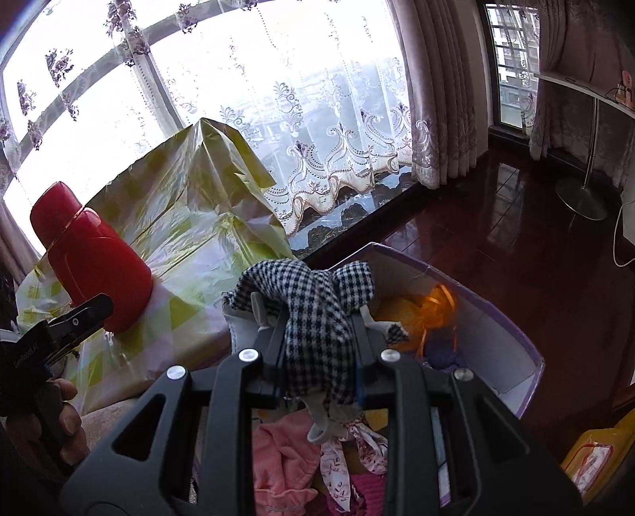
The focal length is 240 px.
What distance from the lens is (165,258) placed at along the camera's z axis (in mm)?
363

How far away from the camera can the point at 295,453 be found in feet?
0.591

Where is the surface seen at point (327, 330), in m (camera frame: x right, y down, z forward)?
(0.002, 0.031, 0.086)

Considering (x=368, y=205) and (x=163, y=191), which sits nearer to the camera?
(x=163, y=191)

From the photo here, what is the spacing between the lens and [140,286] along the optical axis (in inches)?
10.98

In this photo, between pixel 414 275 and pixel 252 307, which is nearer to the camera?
pixel 252 307

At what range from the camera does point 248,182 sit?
32.2 cm

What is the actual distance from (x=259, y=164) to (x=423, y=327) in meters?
0.440

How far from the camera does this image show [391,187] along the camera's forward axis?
1.245 m

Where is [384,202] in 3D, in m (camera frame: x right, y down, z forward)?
(0.312, -0.219, 1.168)

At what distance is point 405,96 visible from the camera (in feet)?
3.215

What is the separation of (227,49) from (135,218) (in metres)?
0.602

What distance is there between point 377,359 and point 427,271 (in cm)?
18.9

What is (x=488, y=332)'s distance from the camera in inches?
7.50

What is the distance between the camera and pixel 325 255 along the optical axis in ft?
3.550

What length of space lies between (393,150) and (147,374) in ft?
4.141

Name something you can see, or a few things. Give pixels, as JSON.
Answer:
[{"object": "purple-rimmed cardboard box", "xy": [528, 349]}]

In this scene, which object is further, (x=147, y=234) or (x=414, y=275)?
(x=147, y=234)
